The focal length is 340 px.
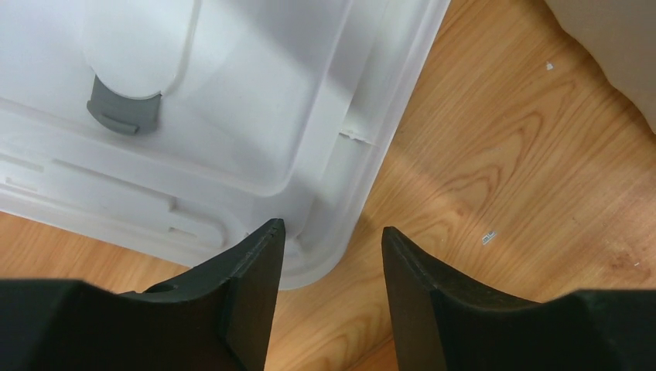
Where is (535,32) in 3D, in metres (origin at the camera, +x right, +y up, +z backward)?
(0.085, 0.066, -0.139)

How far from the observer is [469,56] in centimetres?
14.1

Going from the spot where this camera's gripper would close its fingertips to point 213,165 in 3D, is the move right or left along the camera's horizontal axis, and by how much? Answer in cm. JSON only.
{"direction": "left", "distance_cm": 5.4}

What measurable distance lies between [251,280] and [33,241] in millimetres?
145

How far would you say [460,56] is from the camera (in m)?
0.141

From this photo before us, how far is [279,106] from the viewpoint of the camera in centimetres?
14.3

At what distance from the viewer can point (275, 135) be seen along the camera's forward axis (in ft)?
0.485

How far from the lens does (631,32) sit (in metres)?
0.130

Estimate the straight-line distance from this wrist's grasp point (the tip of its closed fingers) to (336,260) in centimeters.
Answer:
2.6

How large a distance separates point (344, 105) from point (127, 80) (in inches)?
3.61

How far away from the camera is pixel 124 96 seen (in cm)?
14.0

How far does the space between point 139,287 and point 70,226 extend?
4.5 centimetres

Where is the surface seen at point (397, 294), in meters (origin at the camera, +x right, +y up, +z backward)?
(0.021, -0.034, -0.109)

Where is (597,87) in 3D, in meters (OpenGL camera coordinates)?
(0.117, 0.045, -0.147)

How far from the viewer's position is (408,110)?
0.485ft

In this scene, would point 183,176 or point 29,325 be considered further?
point 183,176

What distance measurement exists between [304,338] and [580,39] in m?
0.192

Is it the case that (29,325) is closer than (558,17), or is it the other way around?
(29,325)

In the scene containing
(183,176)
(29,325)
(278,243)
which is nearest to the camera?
(29,325)

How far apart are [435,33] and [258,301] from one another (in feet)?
0.399

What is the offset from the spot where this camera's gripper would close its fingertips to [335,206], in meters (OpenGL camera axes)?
(0.001, 0.010, -0.009)

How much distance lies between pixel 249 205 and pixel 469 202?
106mm

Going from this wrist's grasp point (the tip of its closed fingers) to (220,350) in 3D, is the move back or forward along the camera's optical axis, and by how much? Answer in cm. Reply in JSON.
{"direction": "back", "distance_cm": 8.1}

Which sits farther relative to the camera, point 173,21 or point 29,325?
point 173,21

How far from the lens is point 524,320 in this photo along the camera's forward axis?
42mm

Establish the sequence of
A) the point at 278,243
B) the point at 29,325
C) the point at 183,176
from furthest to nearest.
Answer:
the point at 183,176, the point at 278,243, the point at 29,325

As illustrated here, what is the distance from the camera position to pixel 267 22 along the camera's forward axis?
0.133 m
